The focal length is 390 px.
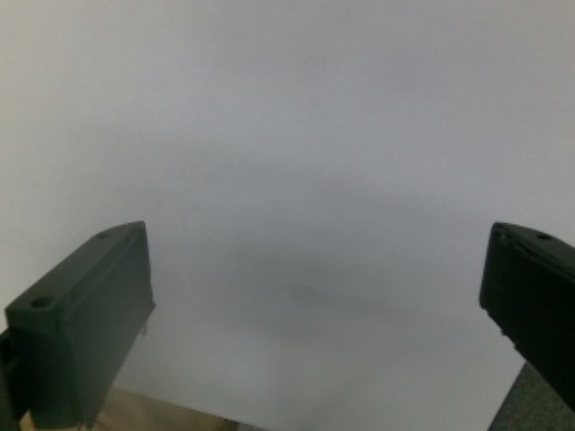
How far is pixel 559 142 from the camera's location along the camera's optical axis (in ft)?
0.680

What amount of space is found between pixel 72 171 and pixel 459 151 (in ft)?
0.658

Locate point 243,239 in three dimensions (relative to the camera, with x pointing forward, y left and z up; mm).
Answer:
(212, 24, -13)

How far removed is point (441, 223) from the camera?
0.708 feet

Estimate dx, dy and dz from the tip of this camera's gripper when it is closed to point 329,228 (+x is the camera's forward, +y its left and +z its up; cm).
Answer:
(10.1, -1.6, -0.1)

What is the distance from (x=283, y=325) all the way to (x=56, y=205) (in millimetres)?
140

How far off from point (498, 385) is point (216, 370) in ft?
0.575

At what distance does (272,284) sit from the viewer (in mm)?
220

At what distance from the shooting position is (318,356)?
0.234m

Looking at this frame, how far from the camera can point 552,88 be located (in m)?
0.200

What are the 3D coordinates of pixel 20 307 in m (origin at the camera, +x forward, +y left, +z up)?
(0.059, 0.041, -0.014)

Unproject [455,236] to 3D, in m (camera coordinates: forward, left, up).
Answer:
(0.218, -0.093, -0.011)

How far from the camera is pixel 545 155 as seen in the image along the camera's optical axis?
0.684 feet

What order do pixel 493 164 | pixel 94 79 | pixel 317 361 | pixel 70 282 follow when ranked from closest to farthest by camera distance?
pixel 70 282 < pixel 94 79 < pixel 493 164 < pixel 317 361

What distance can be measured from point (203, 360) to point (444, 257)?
15.1 cm

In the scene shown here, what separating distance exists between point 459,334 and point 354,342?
0.063 metres

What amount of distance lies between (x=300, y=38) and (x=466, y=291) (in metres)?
0.166

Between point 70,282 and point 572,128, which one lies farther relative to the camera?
point 572,128

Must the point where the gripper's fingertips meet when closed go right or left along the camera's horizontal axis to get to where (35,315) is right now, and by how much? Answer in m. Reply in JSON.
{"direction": "left", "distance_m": 0.045}

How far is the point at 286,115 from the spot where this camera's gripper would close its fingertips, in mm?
101

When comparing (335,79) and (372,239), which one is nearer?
(335,79)

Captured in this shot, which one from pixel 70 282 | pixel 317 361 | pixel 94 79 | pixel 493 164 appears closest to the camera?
pixel 70 282

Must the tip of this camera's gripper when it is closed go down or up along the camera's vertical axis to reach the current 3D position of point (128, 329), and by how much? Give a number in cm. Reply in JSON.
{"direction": "down", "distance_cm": 1.8}

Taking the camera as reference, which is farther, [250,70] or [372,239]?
[372,239]

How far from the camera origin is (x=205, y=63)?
0.616 ft

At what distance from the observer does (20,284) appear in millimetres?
213

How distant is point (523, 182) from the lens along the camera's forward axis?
8.34 inches
